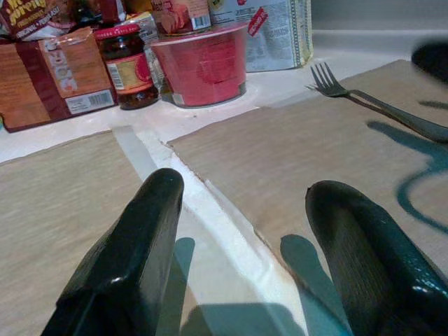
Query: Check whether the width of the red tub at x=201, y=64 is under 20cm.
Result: yes
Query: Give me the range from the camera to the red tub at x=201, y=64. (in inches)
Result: Around 13.1in.
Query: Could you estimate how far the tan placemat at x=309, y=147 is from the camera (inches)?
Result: Looks like 8.8in.
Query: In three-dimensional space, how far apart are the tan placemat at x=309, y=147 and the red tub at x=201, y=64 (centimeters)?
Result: Around 17.9cm.
